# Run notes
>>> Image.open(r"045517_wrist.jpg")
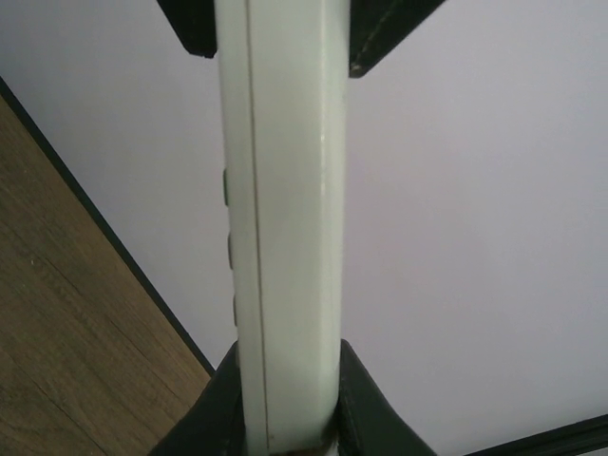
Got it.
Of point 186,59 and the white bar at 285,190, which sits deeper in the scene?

I think point 186,59.

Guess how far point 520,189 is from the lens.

That's 435 mm.

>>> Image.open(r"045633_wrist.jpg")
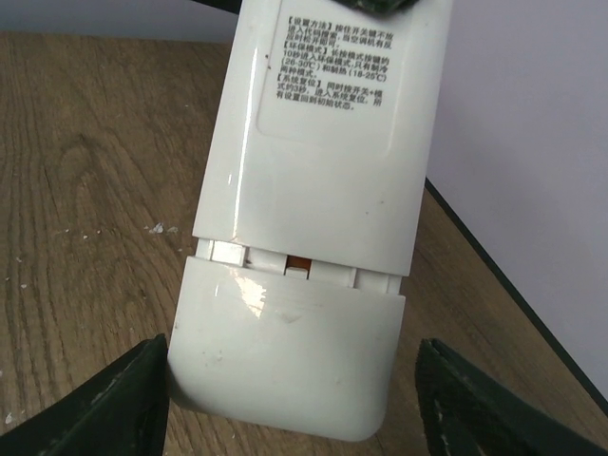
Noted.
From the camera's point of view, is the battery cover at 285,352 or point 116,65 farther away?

Point 116,65 lies farther out.

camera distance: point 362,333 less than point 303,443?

Yes.

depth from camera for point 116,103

452 mm, roughly.

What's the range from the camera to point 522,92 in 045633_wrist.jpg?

438 mm or so.

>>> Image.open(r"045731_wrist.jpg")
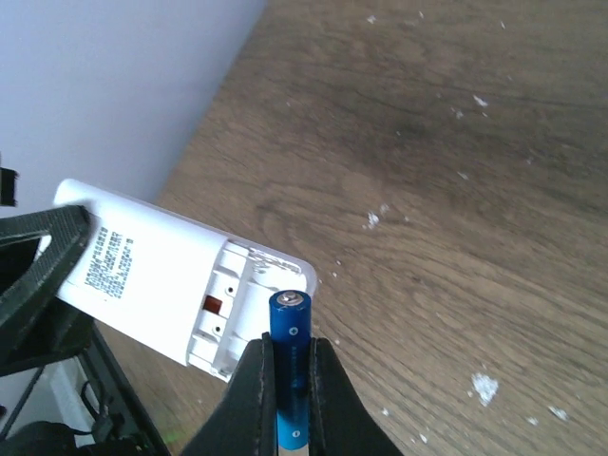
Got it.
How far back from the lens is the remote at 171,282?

It's about 145 mm away.

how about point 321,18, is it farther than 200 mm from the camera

Yes.

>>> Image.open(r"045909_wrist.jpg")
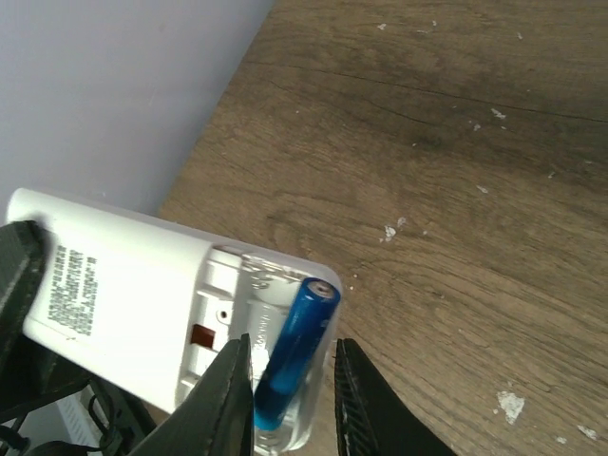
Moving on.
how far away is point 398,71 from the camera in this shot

Its depth is about 393 mm.

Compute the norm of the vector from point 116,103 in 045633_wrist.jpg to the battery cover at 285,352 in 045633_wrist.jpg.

I get 469 mm.

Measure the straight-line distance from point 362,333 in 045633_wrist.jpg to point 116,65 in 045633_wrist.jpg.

The distance is about 547 mm.

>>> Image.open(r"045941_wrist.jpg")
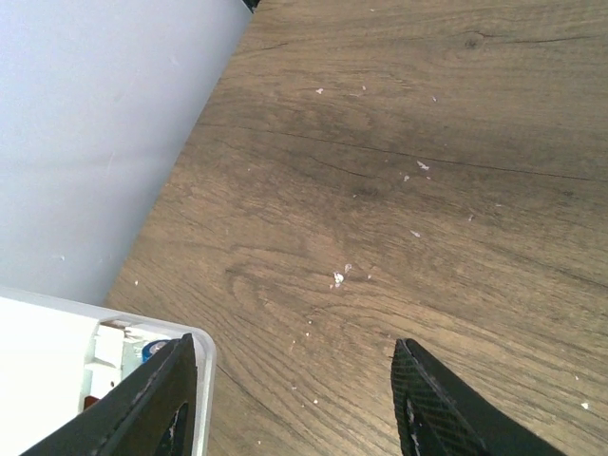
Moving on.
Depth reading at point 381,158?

Approximately 394 mm.

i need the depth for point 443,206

Depth: 342 mm.

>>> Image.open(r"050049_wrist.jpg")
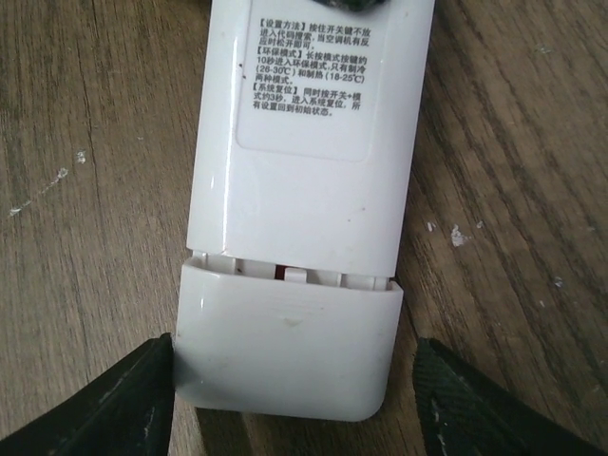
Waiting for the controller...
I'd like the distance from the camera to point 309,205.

It's about 88 mm away.

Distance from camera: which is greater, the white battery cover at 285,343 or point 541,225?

The more distant is point 541,225.

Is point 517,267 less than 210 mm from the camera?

Yes.

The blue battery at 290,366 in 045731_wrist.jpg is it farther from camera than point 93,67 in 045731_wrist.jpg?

No.

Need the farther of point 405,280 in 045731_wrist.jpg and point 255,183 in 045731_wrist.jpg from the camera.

Point 255,183 in 045731_wrist.jpg, I'd say.

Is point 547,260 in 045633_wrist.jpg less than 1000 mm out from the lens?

Yes.

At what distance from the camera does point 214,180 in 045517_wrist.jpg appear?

It's roughly 434 mm from the lens.

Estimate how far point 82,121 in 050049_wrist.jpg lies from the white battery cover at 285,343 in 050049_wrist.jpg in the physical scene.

I'd say 107 mm.

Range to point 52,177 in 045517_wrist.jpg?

378 mm.

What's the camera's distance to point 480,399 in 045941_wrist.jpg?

That's 63 mm.

